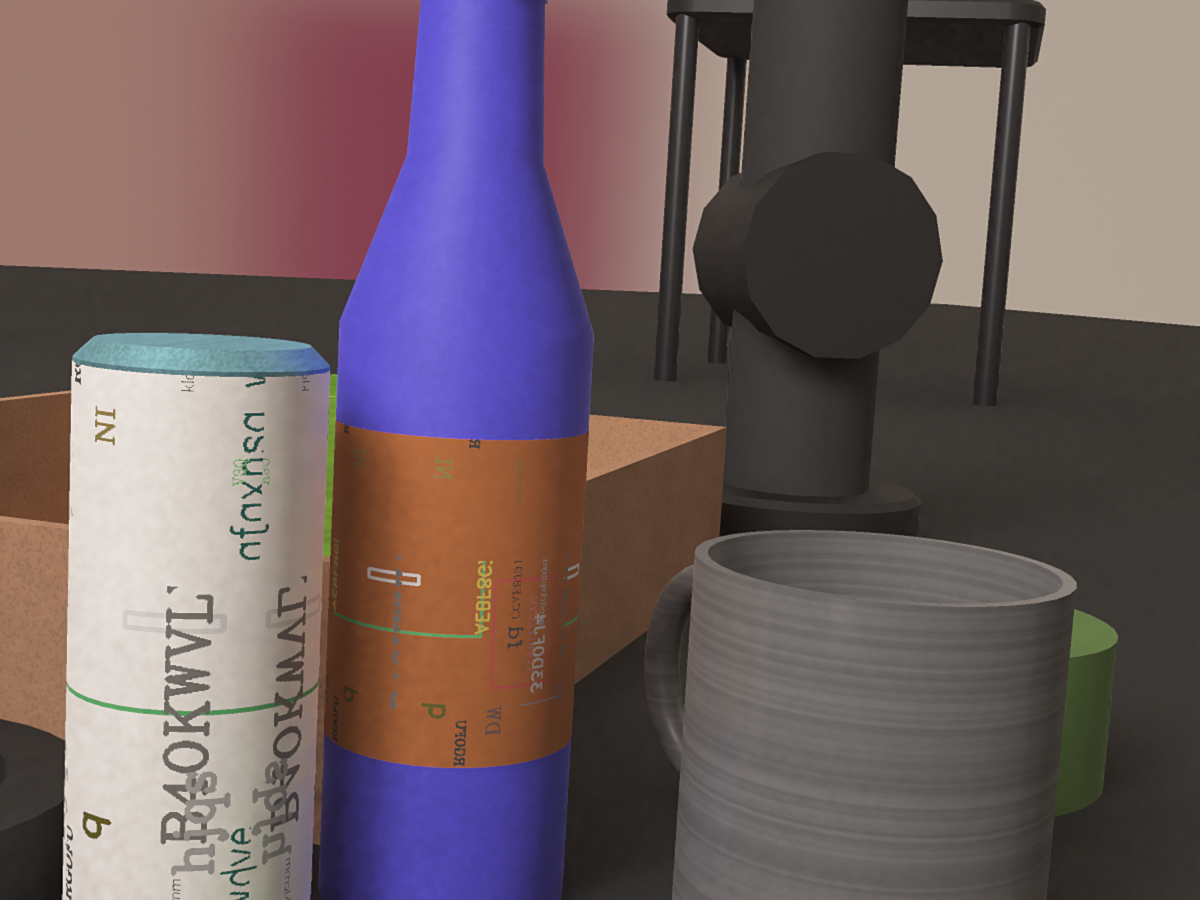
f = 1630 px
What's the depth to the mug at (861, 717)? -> Roughly 34.4 cm
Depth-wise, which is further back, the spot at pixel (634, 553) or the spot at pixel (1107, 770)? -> The spot at pixel (634, 553)
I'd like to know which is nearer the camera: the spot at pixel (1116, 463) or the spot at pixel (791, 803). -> The spot at pixel (791, 803)
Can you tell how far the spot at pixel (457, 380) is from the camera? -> Roughly 35.8 cm
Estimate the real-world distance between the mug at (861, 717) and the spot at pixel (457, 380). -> Roughly 11.3 cm
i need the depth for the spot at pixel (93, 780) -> Roughly 33.6 cm
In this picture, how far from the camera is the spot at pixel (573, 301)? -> Roughly 37.5 cm
